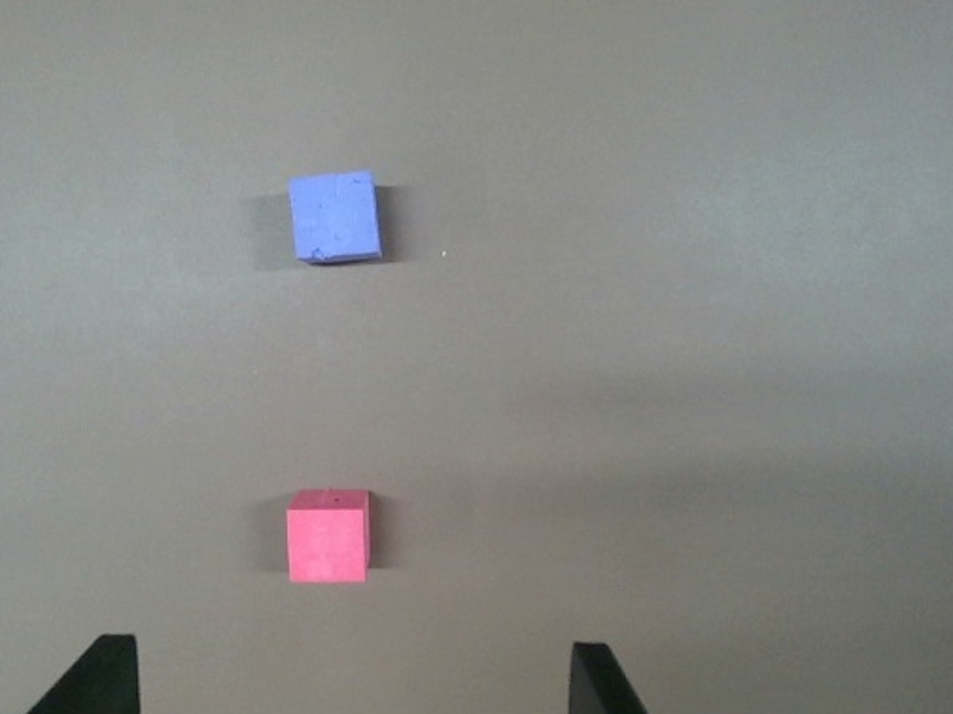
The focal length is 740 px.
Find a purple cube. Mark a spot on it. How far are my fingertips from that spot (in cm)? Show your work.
Where the fingertips would meet: pixel (355, 683), depth ≈ 16.4 cm
Purple cube: pixel (333, 208), depth ≈ 53.7 cm
Forward = object depth - fingertip depth = 53.7 - 16.4 = 37.3 cm
Right of the fingertips ≈ -3.9 cm
Down from the fingertips ≈ -20.7 cm
Distance = √(forward² + right² + down²) = √(37.3² + (-3.9)² + (-20.7)²) = 42.8 cm
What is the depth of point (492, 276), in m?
0.599
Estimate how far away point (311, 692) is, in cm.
65.1
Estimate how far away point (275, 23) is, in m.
0.575
